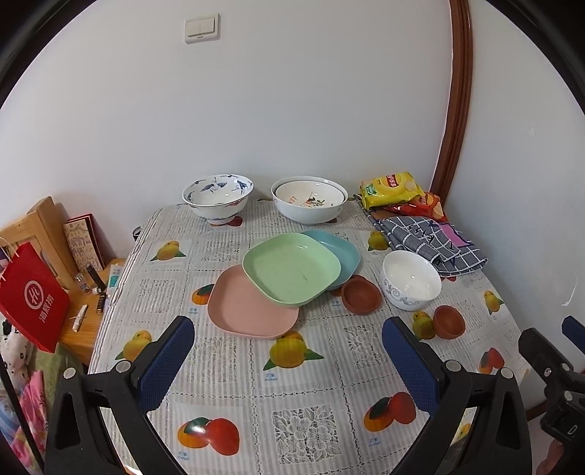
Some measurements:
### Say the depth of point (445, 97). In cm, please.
48

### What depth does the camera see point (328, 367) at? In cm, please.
29

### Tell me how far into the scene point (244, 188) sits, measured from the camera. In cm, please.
57

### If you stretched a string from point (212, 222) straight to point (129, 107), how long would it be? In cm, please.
43

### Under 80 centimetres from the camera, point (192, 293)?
yes

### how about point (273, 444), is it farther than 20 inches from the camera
no

